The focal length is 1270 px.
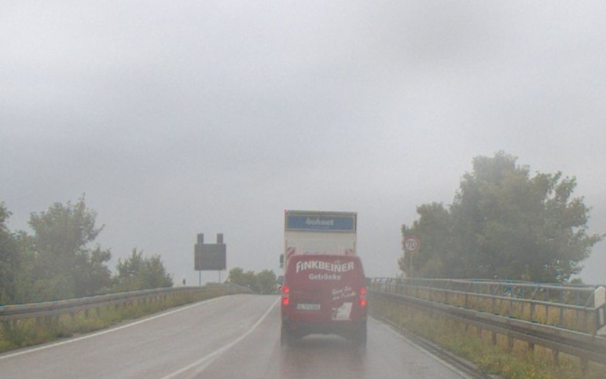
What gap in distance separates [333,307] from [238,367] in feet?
18.1

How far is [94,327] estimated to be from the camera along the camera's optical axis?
32.9 metres

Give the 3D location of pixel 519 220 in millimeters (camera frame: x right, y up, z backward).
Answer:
(9045, -1232, -52641)

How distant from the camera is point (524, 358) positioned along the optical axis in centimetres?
2077

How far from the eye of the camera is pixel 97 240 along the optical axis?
59.6 meters

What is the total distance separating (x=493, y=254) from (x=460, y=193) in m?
3.72

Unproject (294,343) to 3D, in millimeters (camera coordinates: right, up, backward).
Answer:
(-174, -3014, -25956)

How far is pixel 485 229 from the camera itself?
62.2m

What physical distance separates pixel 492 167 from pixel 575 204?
31.5 feet

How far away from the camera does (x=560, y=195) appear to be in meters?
53.9

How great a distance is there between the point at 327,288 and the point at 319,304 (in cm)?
38

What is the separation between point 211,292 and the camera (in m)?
75.8

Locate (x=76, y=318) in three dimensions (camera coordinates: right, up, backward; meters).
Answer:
(-6.11, -3.34, -34.46)

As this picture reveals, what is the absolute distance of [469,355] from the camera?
2286 centimetres

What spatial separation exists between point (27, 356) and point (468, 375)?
8.53m

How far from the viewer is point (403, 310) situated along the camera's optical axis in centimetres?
4149

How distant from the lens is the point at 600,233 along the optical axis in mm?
53545
